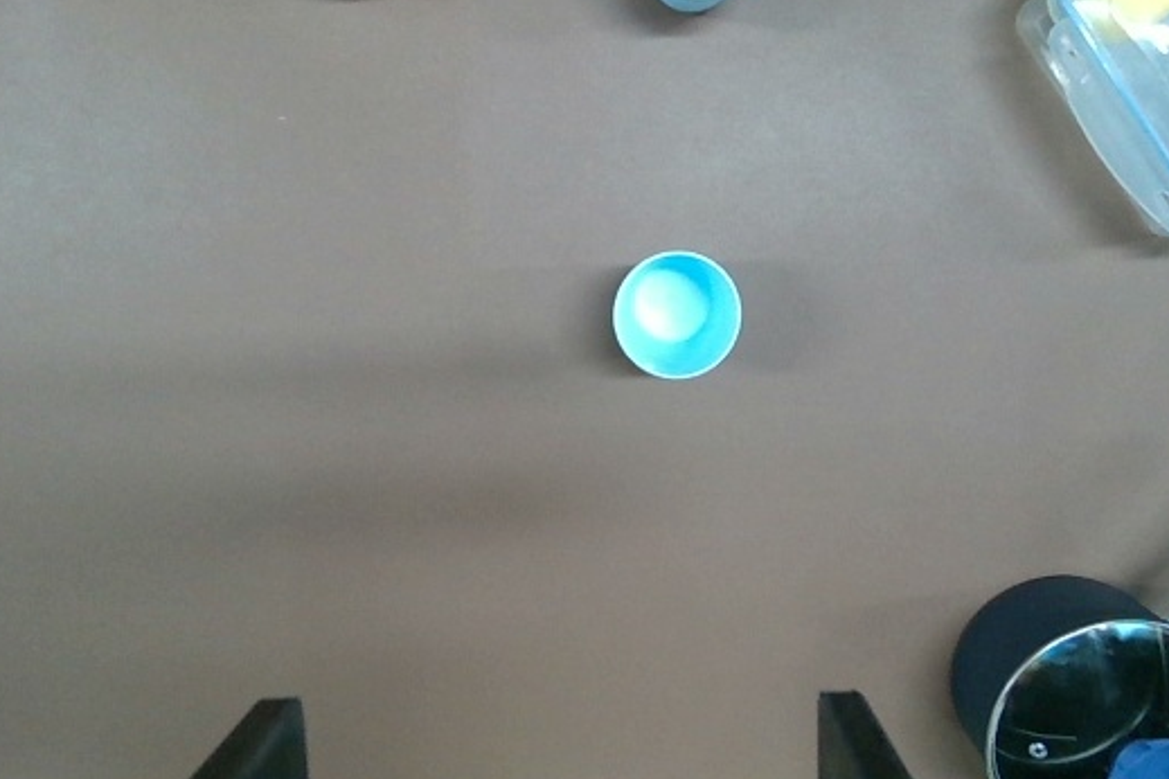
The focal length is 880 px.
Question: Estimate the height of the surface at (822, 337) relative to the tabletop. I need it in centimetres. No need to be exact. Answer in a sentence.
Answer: Measured up from the tabletop, the surface at (822, 337) is at 0cm.

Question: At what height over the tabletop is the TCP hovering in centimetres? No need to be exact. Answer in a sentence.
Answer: The tool tip's height over the tabletop is 46cm.

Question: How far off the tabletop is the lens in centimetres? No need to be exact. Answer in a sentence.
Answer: The lens's height over the tabletop is 61cm.

